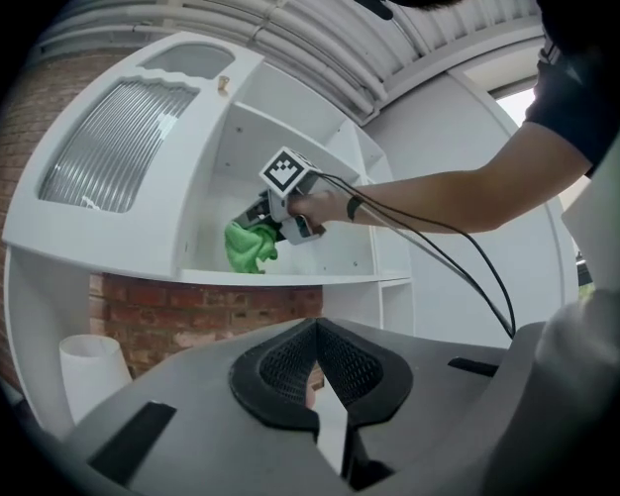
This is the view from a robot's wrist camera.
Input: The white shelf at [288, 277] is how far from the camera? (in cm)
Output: Approximately 22.0 centimetres.
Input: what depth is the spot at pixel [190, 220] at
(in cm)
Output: The spot at pixel [190, 220] sits about 18.8 centimetres away.
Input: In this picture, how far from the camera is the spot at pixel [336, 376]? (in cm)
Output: Estimated at 8.1 centimetres.
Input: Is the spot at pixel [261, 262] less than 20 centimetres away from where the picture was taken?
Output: no
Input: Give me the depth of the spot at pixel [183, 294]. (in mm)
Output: I'd estimate 344 millimetres.
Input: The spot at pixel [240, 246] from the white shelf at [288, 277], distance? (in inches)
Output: ~5.1 inches
